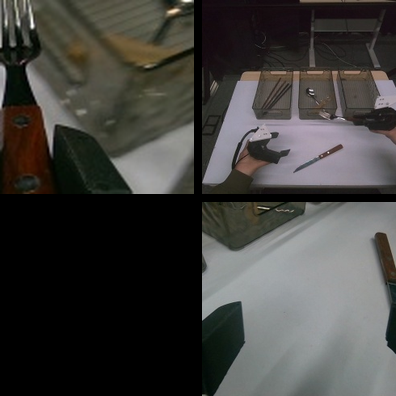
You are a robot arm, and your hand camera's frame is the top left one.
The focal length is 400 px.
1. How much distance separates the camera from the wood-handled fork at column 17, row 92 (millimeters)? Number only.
147
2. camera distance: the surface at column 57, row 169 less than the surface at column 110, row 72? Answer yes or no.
Yes.
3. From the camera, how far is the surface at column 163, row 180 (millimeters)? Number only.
244
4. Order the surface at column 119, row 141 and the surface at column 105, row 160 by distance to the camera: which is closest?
surface at column 105, row 160
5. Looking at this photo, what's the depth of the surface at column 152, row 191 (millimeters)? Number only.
238
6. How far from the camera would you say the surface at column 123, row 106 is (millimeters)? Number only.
214
